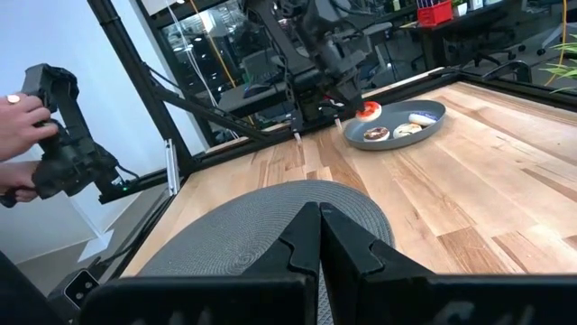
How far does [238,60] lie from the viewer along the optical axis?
3696 mm

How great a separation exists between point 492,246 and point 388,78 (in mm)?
3381

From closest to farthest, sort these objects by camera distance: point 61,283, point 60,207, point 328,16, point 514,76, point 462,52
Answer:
point 61,283, point 328,16, point 514,76, point 60,207, point 462,52

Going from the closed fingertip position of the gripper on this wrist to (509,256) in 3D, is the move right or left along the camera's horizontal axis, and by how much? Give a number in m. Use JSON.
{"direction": "right", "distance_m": 0.179}

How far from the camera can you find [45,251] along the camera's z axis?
274.4 cm

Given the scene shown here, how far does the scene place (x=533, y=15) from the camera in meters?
3.22

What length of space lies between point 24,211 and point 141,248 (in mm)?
2985

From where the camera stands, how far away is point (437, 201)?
0.35 metres

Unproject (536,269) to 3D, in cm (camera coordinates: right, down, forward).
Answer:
(19.9, 8.6, 23.6)

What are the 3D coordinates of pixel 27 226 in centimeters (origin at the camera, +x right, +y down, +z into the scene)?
(-241.1, 55.9, 263.0)

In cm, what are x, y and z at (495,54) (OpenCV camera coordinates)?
(227.6, -123.5, 326.4)

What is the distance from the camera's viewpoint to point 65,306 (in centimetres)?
36.7

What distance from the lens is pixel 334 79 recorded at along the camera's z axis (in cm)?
54.6

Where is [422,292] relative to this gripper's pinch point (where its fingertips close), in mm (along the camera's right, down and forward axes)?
(6, -2, -72)

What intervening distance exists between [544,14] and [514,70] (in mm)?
3811

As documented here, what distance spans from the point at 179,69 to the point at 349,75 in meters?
3.69

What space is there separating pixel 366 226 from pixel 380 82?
329.2 cm

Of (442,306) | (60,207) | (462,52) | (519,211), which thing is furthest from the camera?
(462,52)

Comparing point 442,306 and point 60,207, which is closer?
point 442,306

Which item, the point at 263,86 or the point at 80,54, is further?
the point at 80,54

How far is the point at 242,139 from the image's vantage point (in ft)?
2.75

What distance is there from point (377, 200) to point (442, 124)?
0.24 metres

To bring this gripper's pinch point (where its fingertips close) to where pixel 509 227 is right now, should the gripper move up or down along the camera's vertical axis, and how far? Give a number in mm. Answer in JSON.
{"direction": "down", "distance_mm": 43}

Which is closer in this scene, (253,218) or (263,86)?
(253,218)

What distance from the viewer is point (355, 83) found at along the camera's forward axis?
55.1 centimetres

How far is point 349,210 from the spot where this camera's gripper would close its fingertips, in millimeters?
294

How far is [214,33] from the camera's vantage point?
3.56m
